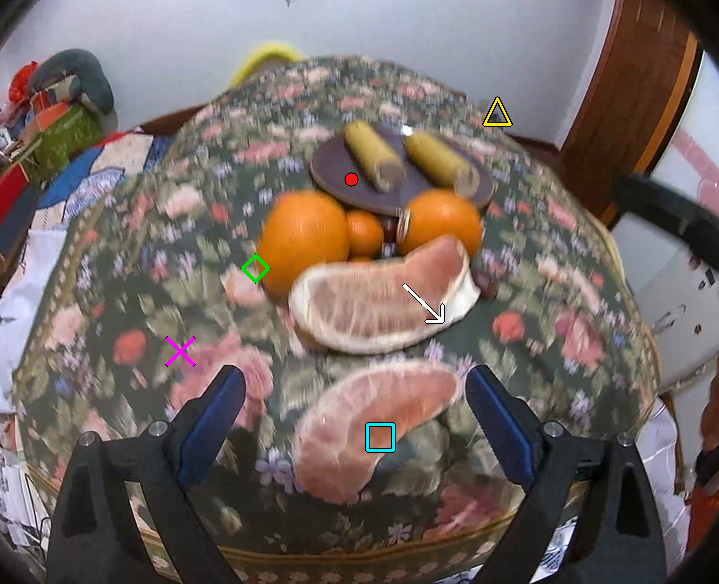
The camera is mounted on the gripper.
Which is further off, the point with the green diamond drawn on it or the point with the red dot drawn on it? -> point with the red dot drawn on it
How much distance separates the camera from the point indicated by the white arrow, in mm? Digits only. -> 174
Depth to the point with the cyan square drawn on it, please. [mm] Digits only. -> 126
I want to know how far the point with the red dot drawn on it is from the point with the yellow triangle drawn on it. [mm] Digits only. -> 1900
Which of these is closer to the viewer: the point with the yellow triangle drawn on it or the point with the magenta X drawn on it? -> point with the magenta X drawn on it
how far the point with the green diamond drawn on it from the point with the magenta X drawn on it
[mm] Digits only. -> 80
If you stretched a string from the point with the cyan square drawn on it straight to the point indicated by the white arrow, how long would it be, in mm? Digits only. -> 82
